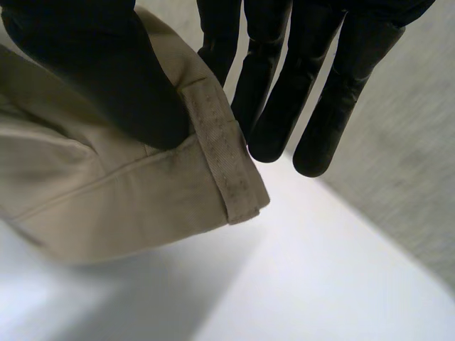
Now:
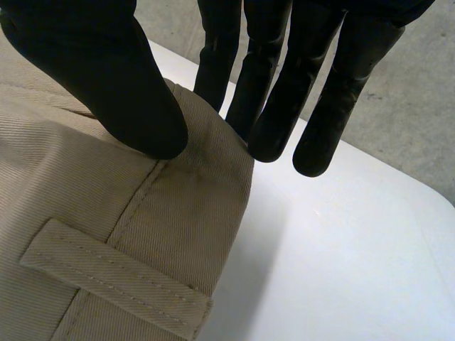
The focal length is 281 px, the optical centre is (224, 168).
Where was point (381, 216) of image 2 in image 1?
[385, 323]
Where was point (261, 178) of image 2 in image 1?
[275, 268]
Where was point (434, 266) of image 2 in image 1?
out of view
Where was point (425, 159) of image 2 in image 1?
[445, 256]
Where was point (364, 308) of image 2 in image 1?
out of view
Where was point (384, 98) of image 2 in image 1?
[414, 188]
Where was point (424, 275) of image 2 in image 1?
out of view
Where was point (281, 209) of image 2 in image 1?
[288, 309]
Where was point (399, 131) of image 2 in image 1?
[422, 222]
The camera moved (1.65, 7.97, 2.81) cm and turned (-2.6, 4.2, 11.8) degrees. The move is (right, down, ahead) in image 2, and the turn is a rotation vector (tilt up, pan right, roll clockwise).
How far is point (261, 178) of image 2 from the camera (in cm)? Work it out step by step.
Match in image 1: (275, 268)
Lens distortion: small
Corrected for the turn = (275, 268) rotated by (2.6, -4.2, -11.8) degrees = (271, 243)
Disparity in y = 243 − 178 = 65 px
Pixels from centre = 243 − 168 = 75 px
Depth = (focal length × move down − pixels from centre × move ahead) ÷ disparity = (281 × 7.97 − 75 × 2.81) ÷ 65 = (2239.57 − 210.75) ÷ 65 = 2028.82 ÷ 65 = 31.2 cm
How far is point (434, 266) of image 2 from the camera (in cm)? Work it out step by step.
Match in image 1: out of view, so can't triangulate
Estimated depth ≈ 30.6 cm
